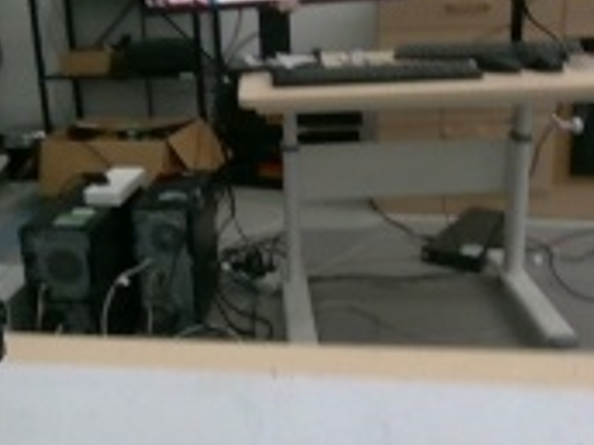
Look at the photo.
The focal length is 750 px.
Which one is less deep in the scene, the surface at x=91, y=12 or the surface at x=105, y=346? the surface at x=105, y=346
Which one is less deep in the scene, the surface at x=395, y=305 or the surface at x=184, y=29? the surface at x=395, y=305
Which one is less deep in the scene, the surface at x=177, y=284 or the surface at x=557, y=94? the surface at x=557, y=94
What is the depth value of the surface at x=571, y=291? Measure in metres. about 2.14 meters
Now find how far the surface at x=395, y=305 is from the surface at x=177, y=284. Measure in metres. about 0.59 meters
